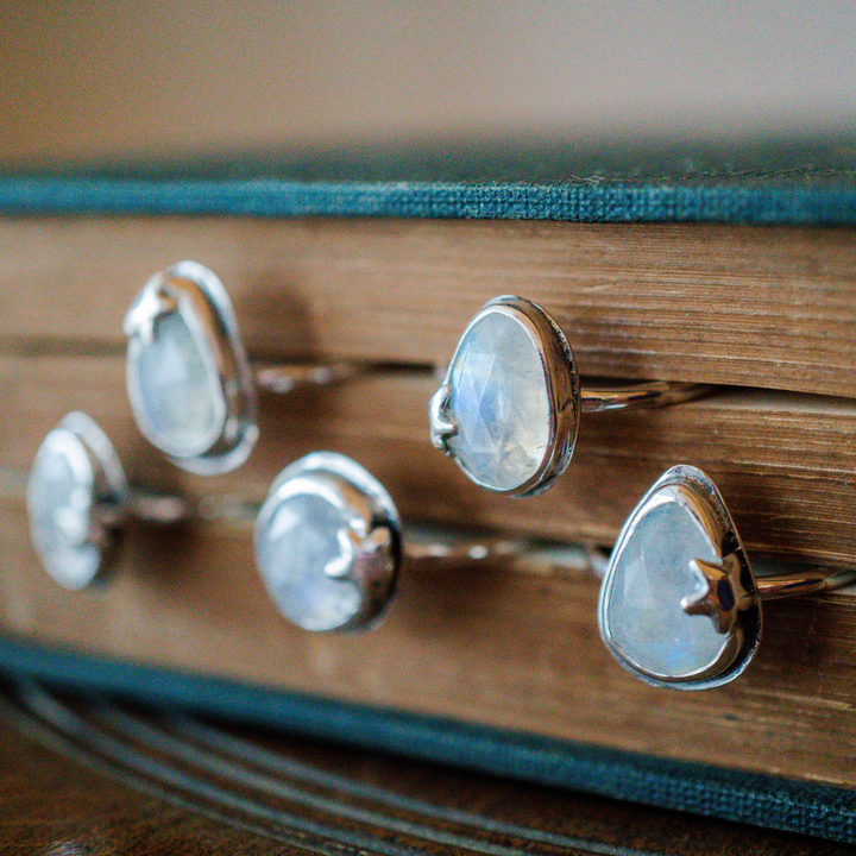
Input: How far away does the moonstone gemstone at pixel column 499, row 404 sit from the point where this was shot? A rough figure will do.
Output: I'd estimate 11 centimeters.
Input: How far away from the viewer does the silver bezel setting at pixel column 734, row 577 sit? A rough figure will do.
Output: I'd estimate 11 centimeters.
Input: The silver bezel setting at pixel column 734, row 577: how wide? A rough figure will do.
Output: Approximately 1 centimeter.
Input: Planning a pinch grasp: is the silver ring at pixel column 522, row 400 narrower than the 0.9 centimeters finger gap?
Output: no
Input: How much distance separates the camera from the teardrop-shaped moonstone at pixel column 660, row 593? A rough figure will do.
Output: Maybe 11 centimeters.
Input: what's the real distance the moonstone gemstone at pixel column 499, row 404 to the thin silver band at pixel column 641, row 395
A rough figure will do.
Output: Best guess: 1 centimeter.
